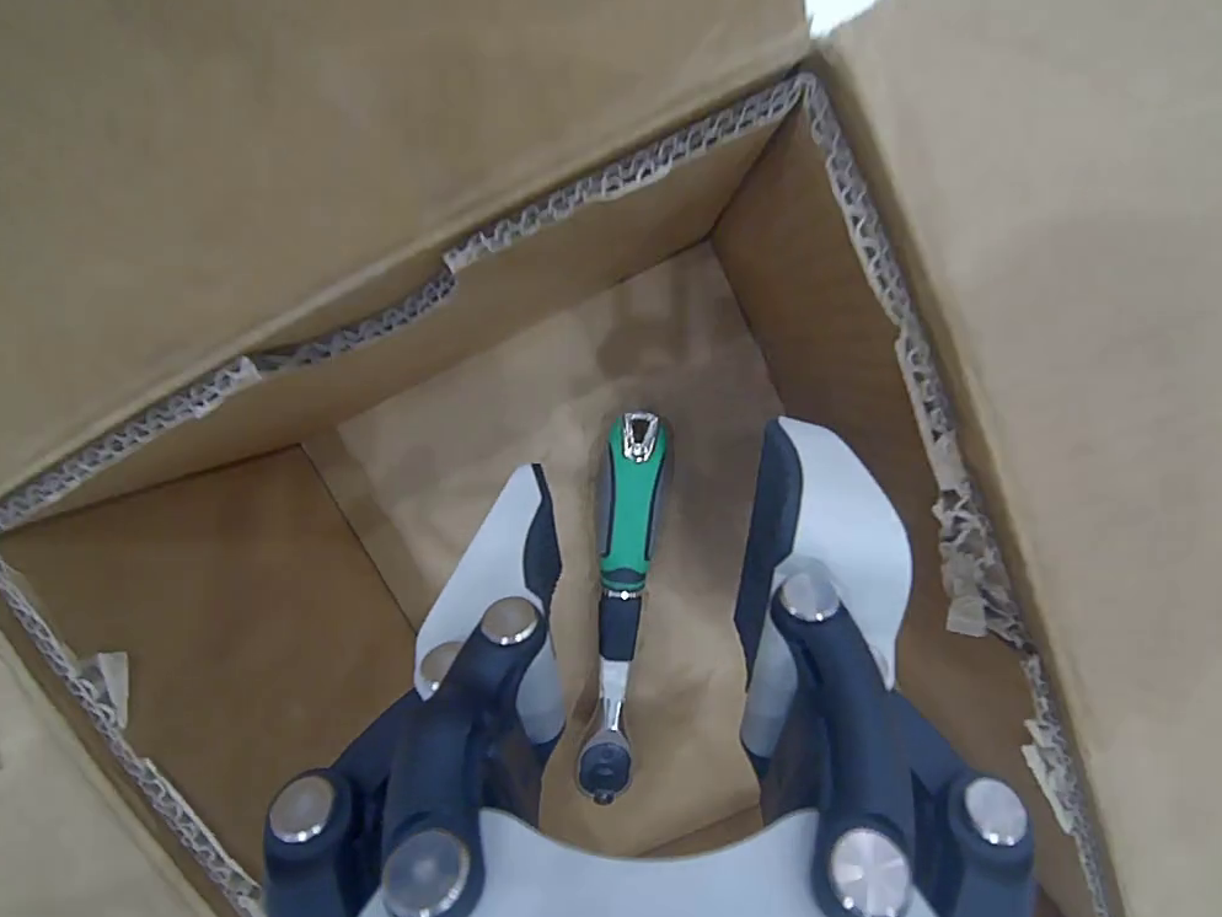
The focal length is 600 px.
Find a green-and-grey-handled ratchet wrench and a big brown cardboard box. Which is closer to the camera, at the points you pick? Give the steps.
Green-and-grey-handled ratchet wrench: pixel (631, 484), depth: about 27.1 cm
Big brown cardboard box: pixel (342, 151), depth: about 10.4 cm
Comparison: 10.4 < 27.1
Closer: big brown cardboard box
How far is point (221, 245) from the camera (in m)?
0.111
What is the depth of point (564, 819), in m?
0.338
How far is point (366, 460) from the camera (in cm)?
29.3
